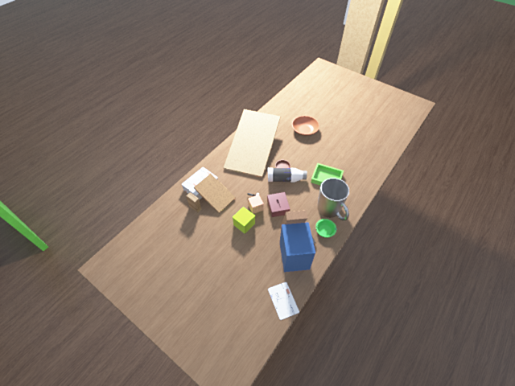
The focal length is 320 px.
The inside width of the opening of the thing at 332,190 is 7.9 centimeters.
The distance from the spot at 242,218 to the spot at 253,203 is 6.8 centimeters.
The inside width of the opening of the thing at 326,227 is 5.2 centimeters.
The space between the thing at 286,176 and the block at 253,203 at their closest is 7.5 centimeters.
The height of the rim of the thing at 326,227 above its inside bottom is 1.5 centimeters.
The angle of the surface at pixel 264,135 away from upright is 76°.
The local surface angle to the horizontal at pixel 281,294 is 0°.
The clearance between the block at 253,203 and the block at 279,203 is 1.9 centimeters.
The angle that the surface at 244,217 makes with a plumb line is 90°.
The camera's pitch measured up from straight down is 36°.
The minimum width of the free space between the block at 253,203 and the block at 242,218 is 2.0 centimeters.
